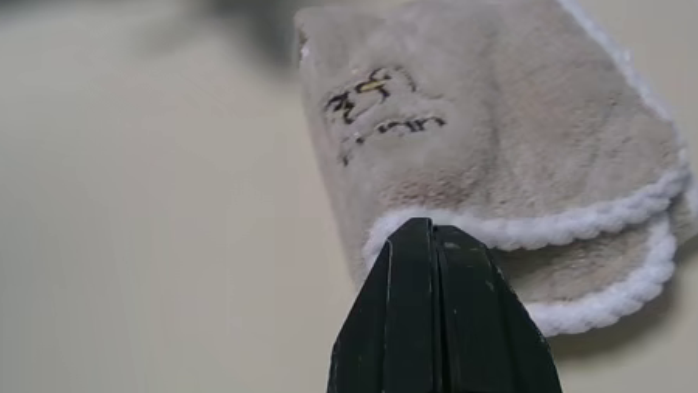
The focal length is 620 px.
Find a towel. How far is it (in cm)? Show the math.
Location: (483, 111)
Opposite edges: (327, 190), (676, 130)
Apparent size = sqrt((676 - 327)**2 + (190 - 130)**2) = 354 px
Real size ~ 11.9 cm
Depth = focal length * real size / apparent size = 620 * 11.9 / 354 = 20.8 cm
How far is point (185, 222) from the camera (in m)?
0.232
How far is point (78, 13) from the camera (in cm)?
34.5
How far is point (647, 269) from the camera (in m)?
0.179
